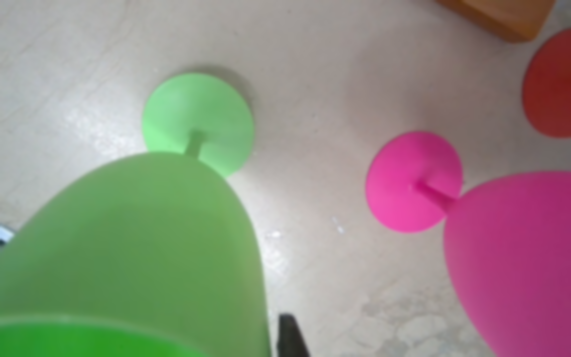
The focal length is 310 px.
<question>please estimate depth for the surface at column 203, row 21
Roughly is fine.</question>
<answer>20 cm</answer>
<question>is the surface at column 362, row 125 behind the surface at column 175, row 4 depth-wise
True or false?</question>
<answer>true</answer>
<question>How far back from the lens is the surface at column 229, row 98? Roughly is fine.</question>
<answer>21 cm</answer>
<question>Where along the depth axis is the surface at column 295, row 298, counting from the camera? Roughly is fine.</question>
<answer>26 cm</answer>
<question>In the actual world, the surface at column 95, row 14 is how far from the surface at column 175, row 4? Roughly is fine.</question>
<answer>5 cm</answer>
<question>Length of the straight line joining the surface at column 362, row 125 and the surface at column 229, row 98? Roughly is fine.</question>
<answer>10 cm</answer>
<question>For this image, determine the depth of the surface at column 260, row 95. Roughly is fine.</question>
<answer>22 cm</answer>
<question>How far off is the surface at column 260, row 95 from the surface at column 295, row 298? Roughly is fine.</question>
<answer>16 cm</answer>
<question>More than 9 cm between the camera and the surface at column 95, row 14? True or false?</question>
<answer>true</answer>
